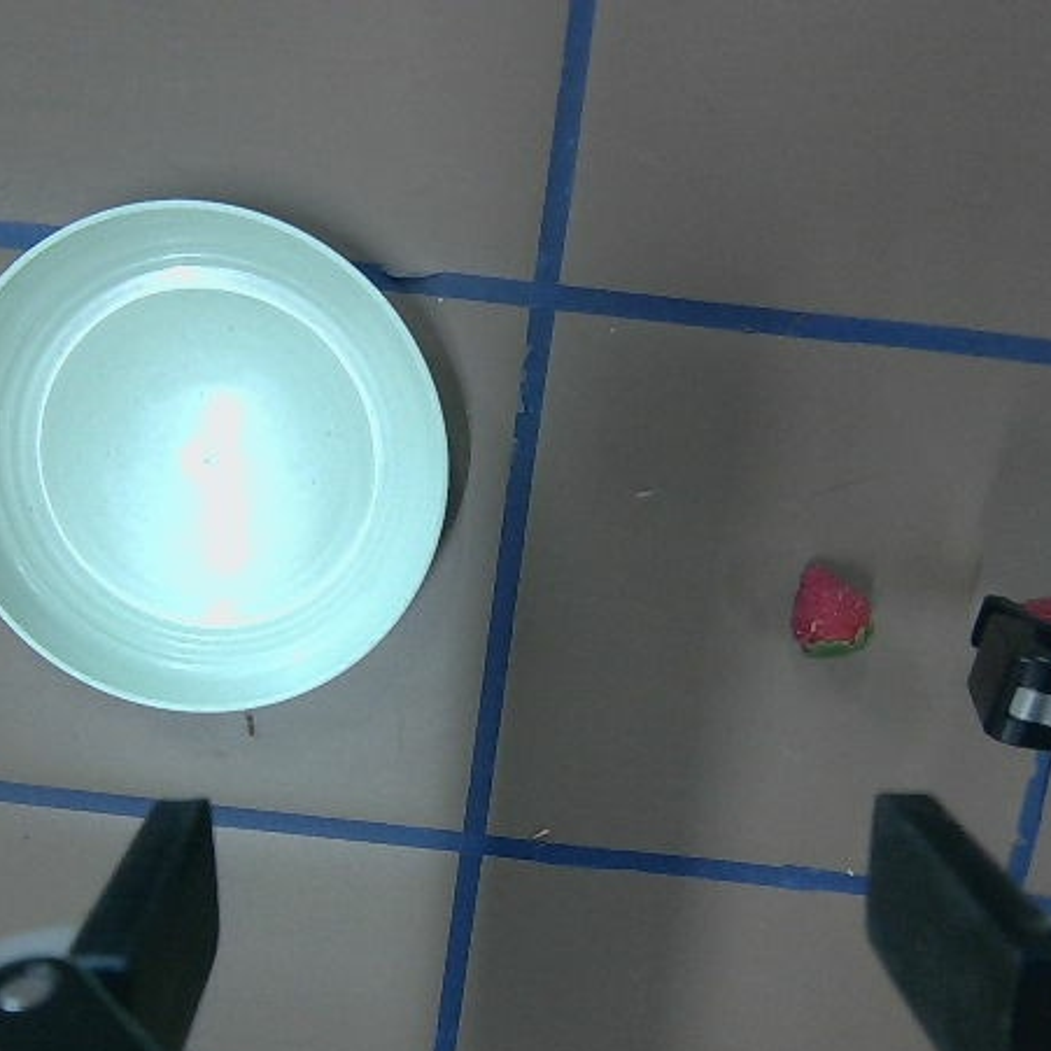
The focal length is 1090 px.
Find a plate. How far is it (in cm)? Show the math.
Pixel: (192, 443)
Edges: (192, 201), (192, 709)
Size in the image = 709 - 201 = 508 px
Real size ≈ 19.8 cm
Distance = focal length × real size / size in the image = 1090 × 19.8 / 508 = 42.5 cm
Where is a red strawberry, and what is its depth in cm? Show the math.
Pixel: (833, 611)
Edges: (796, 604), (872, 625)
Size in the image = √((872 - 796)² + (625 - 604)²) = 79 px
Real size ≈ 3.0 cm
Distance = focal length × real size / size in the image = 1090 × 3.0 / 79 = 41.4 cm
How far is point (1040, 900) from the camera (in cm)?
48.2
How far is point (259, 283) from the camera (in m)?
0.42
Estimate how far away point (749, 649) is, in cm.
45.8
